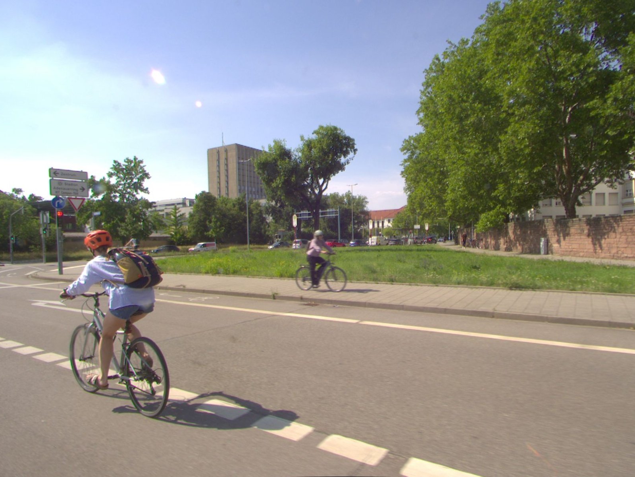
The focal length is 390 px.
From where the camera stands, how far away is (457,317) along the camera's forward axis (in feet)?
26.2

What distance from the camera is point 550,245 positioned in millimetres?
25639

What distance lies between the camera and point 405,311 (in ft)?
29.2

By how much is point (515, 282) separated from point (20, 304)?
43.2ft

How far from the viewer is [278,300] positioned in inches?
429

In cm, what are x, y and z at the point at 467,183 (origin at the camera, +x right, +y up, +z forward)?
(1105, 387, 2809)

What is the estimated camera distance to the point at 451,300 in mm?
9297

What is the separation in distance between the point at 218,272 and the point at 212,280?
201 cm

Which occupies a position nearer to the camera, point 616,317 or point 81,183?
point 616,317

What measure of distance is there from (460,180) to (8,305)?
28.3m

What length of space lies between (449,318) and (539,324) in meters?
1.67

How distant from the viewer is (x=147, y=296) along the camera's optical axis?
3.47m

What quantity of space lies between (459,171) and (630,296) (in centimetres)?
1960

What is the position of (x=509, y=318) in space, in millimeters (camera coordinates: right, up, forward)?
(3891, -1546, 7644)

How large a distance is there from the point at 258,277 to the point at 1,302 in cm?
770

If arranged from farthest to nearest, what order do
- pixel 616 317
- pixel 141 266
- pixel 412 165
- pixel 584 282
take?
pixel 412 165, pixel 584 282, pixel 616 317, pixel 141 266

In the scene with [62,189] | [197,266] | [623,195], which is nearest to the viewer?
[197,266]

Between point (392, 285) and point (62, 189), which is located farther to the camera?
point (62, 189)

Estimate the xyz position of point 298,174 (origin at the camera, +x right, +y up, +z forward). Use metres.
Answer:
(-1.56, 5.21, 33.34)

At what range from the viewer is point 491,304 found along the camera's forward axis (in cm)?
856

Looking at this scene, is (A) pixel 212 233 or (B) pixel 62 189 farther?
(A) pixel 212 233

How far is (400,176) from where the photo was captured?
152 ft

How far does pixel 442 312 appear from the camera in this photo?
8.41 metres
